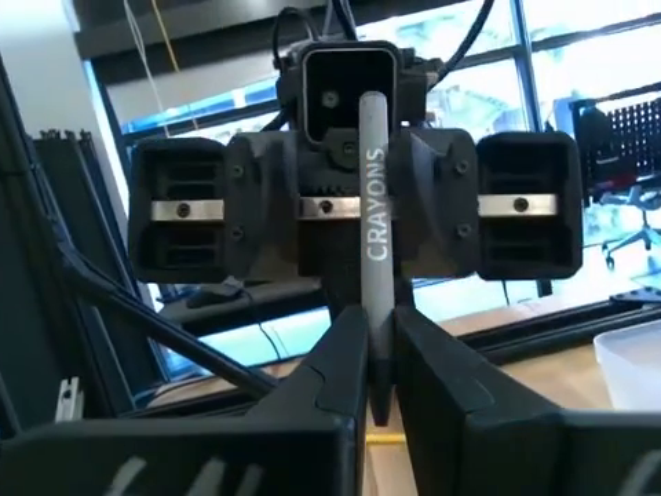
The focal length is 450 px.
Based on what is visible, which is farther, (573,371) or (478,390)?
(573,371)

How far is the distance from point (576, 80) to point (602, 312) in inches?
135.36

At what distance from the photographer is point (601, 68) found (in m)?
3.331

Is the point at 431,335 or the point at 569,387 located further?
the point at 569,387

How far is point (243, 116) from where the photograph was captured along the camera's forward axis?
3401mm

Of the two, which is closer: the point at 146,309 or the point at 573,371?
the point at 573,371

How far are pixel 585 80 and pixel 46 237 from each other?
3860mm

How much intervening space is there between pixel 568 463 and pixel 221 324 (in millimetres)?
901

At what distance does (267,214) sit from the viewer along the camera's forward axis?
0.565 feet

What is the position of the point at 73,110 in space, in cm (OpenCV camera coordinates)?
(-182.7, -97.6, 320.2)

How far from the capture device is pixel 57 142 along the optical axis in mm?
2953

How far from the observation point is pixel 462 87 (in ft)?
11.051

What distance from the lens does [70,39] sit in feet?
10.805

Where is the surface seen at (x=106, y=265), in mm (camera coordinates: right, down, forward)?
(-1503, 116, 3029)

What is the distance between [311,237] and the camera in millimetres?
176

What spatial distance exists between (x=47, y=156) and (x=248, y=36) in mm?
1616

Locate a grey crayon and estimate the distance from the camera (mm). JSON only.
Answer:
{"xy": [373, 207], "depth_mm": 117}

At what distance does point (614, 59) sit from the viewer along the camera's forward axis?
3321 millimetres
